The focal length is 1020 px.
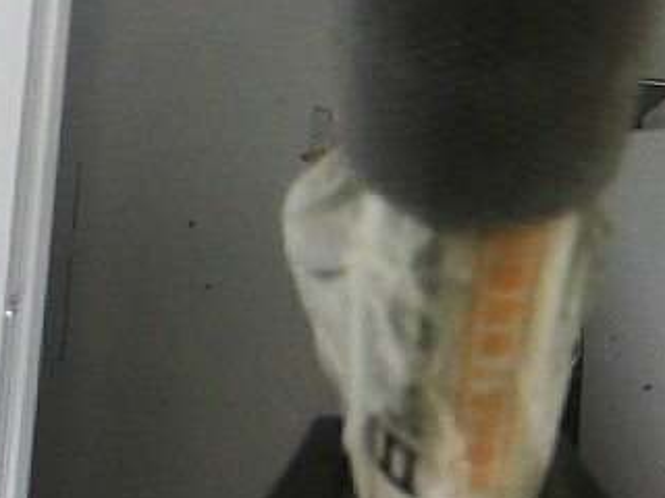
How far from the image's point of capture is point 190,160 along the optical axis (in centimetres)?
107.0

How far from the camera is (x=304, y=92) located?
1076 millimetres

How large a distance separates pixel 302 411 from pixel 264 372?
56 mm

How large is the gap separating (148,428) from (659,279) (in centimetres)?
55.0

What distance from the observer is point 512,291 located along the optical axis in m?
0.077

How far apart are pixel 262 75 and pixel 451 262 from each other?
3.351ft

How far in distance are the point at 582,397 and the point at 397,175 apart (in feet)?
2.657

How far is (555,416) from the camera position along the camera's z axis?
0.304 ft

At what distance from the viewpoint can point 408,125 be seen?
0.068m

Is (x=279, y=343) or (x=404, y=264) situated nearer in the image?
(x=404, y=264)

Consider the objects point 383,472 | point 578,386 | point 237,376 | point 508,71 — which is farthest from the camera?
point 237,376

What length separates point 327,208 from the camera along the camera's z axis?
0.082 m

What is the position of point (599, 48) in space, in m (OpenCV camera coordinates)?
(0.017, -0.013, 0.063)

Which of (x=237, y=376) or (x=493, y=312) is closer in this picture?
(x=493, y=312)

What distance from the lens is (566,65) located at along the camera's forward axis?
0.207 feet

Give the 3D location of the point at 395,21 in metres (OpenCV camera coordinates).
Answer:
(0.004, -0.014, 0.064)

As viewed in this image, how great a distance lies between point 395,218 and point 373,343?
0.015 metres

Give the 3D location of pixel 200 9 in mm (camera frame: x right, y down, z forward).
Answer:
(-135, -249, 1084)

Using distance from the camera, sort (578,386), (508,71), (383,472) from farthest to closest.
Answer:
1. (578,386)
2. (383,472)
3. (508,71)

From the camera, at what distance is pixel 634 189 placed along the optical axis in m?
0.786

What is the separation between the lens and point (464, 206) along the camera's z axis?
2.76 inches

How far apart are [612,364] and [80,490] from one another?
550 millimetres

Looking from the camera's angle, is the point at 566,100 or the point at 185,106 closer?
the point at 566,100
